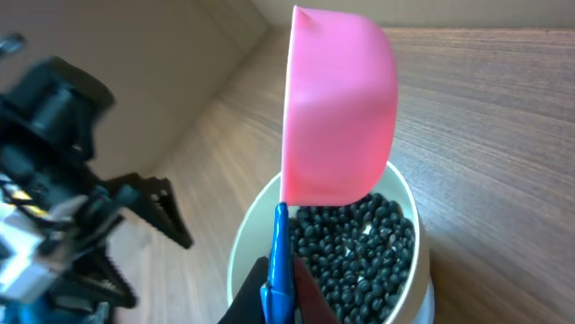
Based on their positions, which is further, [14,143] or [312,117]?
[14,143]

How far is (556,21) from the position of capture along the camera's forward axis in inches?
11.63

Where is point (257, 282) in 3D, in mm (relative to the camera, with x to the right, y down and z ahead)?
(-7, 30, 73)

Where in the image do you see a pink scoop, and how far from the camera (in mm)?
(339,107), 92 mm

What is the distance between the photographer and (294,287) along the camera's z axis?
71 mm

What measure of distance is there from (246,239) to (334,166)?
0.703ft

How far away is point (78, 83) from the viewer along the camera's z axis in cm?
27.0

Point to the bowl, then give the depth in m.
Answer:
[253,232], 0.295 m

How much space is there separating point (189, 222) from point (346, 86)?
1.819 feet

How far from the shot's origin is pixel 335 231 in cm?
27.7

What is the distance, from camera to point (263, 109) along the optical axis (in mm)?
634

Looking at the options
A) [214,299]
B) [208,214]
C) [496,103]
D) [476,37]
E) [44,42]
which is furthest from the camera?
[44,42]

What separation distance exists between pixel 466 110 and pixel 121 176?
1.185ft

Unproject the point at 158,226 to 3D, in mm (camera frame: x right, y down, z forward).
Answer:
(-122, 61, 280)

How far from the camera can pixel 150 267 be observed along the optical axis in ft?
1.945

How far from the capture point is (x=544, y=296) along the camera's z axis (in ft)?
0.659

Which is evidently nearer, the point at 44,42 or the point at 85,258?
the point at 85,258

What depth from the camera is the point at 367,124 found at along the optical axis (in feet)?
0.313

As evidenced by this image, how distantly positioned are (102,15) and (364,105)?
861 mm
